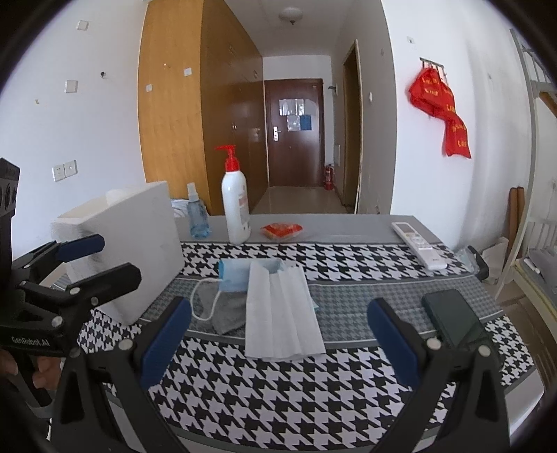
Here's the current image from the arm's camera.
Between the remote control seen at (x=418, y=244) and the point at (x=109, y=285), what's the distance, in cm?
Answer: Approx. 45.8 cm
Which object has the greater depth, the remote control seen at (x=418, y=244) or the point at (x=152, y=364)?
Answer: The remote control seen at (x=418, y=244)
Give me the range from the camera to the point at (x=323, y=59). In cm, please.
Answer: Approx. 276.6 cm
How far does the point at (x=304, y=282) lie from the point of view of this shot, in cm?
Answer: Approx. 25.6 cm
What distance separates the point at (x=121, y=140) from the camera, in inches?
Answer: Approx. 43.7 in
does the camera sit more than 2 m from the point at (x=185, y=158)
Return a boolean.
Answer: False
